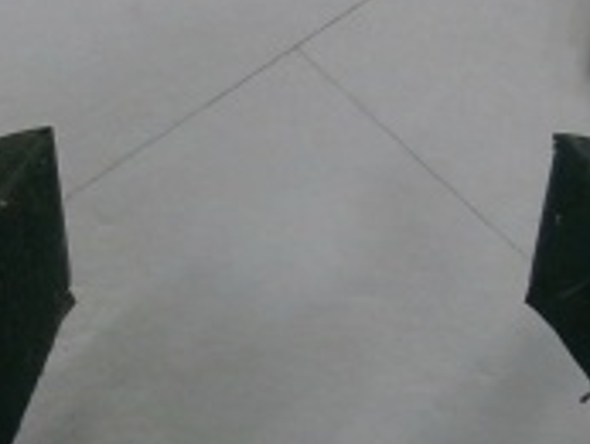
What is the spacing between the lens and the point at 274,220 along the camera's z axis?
0.14 meters

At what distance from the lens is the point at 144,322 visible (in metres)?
0.12

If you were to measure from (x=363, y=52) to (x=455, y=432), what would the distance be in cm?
8.0

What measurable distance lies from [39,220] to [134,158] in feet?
0.15

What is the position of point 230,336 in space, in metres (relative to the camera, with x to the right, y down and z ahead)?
(-0.011, 0.020, 0.126)

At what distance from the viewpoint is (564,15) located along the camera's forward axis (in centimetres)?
16.8

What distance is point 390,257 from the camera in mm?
136

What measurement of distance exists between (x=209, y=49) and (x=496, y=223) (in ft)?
0.22

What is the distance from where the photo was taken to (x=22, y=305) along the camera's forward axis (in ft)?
0.30

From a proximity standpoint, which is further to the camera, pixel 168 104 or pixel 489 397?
pixel 168 104

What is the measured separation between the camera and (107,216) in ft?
0.44

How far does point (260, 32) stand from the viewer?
15.8 cm

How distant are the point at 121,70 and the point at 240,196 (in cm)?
3.8

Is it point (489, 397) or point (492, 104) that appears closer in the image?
point (489, 397)

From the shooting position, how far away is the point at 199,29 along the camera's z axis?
157mm

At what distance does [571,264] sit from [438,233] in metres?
0.04

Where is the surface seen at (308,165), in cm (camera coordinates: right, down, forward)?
(0.2, -1.1, 14.3)

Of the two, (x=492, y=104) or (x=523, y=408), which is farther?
(x=492, y=104)

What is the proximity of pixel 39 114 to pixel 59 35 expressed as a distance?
0.066ft

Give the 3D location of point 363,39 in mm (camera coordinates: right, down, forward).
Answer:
(14, -39, 160)

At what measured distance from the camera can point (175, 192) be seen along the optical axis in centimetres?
13.8
